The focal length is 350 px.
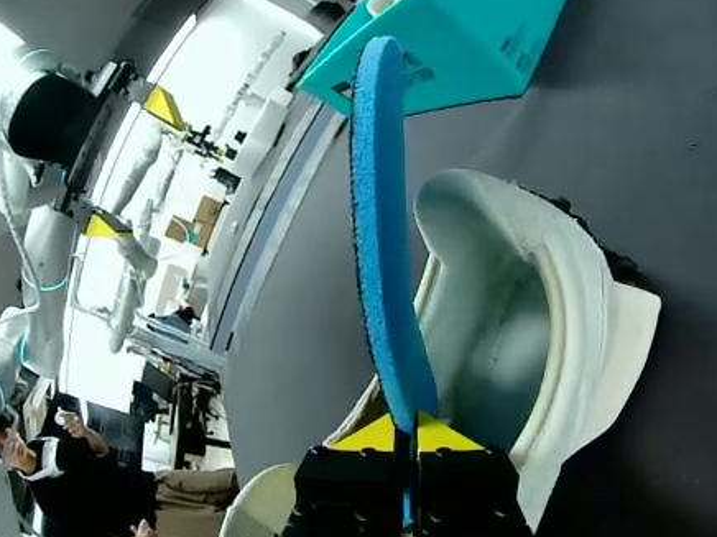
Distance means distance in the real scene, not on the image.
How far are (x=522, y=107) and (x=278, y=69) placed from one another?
15.460 feet

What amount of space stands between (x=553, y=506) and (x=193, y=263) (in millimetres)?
4520

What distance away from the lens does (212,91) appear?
3808mm

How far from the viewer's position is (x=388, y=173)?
8.7cm

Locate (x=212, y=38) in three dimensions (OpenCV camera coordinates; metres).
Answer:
(-2.064, -3.058, 3.579)

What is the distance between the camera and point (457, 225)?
0.120 meters

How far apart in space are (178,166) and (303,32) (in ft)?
10.588

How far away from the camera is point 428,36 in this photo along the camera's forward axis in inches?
9.76

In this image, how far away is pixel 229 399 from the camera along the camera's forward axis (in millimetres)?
704

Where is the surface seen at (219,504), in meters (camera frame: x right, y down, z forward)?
(-0.610, 0.938, 1.086)

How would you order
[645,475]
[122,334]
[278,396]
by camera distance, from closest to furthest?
[645,475] → [278,396] → [122,334]

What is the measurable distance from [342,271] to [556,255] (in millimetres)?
332

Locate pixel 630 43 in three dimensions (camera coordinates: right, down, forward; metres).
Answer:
(0.208, -0.191, 0.168)

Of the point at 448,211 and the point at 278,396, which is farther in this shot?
the point at 278,396

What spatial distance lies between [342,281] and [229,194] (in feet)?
13.392

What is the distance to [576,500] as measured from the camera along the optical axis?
0.387 feet

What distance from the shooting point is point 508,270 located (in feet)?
0.413

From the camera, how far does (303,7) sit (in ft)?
11.961

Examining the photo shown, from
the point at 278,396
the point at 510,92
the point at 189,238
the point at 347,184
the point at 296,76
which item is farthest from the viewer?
the point at 189,238

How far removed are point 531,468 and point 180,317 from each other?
3.990 meters

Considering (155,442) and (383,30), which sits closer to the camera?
(383,30)

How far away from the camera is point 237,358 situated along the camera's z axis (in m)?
0.726
